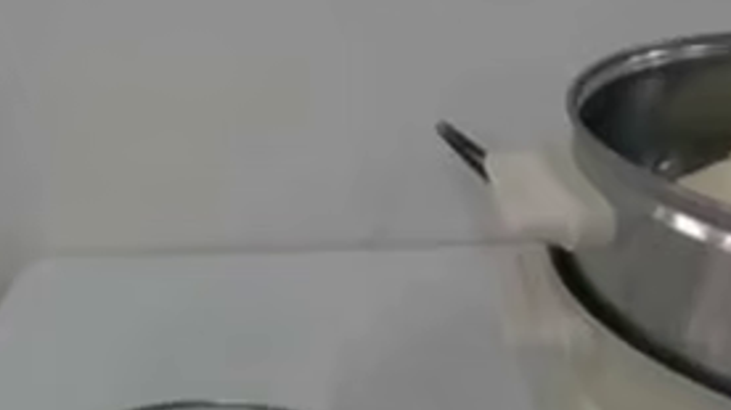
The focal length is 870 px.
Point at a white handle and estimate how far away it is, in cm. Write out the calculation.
Location: (554, 207)
Endpoints: (493, 199), (605, 199)
Span in the image = 605 - 493 = 112 px
True span ≈ 4.9 cm
Depth = focal length · true span / span in the image = 870 · 4.9 / 112 = 38.1 cm
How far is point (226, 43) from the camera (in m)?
0.668
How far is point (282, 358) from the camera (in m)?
0.623
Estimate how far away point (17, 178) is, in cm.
72.1
